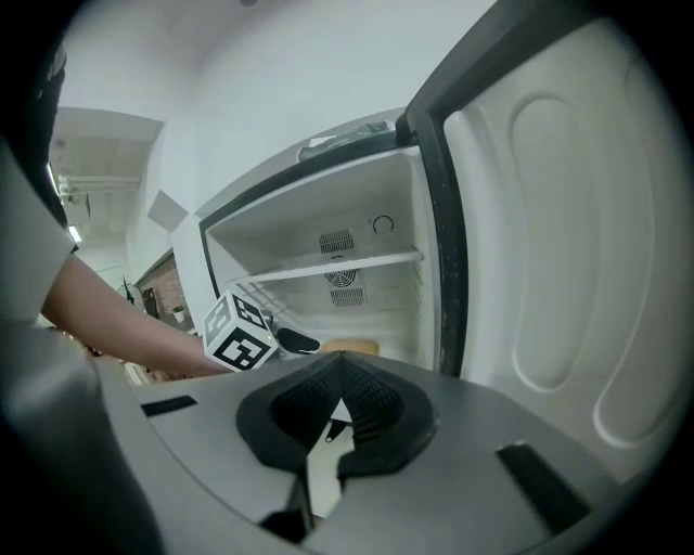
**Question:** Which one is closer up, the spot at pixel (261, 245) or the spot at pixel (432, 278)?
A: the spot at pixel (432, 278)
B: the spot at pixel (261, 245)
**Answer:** A

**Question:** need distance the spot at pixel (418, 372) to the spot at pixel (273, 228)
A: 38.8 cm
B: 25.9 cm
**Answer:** A

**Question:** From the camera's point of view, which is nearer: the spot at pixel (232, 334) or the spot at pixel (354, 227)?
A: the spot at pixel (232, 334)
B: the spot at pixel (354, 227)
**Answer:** A

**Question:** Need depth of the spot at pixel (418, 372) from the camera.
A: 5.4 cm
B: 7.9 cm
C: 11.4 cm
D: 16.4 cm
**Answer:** B

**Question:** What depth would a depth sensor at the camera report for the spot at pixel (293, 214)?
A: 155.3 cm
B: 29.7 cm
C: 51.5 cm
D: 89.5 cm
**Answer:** B

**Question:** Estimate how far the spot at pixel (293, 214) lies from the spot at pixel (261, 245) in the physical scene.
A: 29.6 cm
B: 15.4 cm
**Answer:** B

